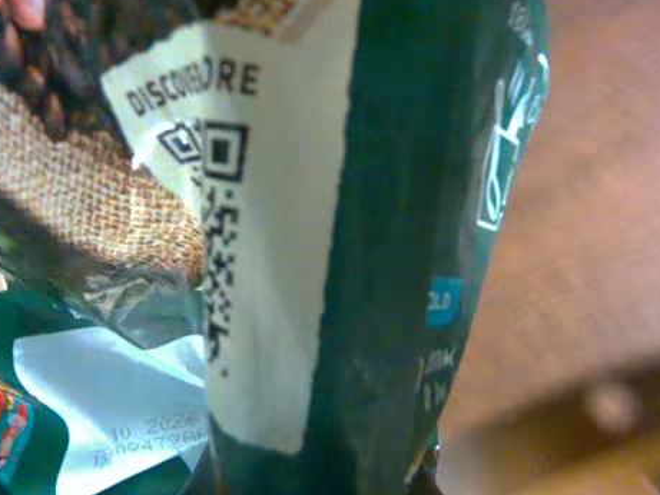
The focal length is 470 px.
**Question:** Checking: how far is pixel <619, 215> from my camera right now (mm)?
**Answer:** About 97 mm

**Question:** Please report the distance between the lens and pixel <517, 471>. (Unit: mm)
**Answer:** About 123 mm

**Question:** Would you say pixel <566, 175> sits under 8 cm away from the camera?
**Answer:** No

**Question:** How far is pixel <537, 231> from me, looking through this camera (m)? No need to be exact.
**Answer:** About 0.11 m

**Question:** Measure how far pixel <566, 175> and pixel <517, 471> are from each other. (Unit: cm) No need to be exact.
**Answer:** About 8 cm

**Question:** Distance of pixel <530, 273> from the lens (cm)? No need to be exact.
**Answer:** About 11 cm

